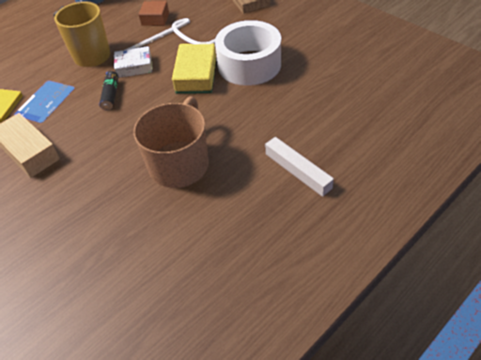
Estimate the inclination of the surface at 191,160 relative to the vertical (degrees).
3 degrees
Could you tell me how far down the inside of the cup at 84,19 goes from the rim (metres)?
0.075 metres
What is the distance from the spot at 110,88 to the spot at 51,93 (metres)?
0.107 metres
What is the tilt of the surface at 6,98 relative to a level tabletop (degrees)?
0 degrees
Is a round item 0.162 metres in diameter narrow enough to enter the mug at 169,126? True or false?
False
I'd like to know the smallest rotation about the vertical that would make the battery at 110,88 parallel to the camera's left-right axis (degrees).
88 degrees
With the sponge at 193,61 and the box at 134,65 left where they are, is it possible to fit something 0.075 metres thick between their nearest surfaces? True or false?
False
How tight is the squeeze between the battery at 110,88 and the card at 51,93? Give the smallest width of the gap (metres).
0.053 metres
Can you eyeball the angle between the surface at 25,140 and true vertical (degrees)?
90 degrees
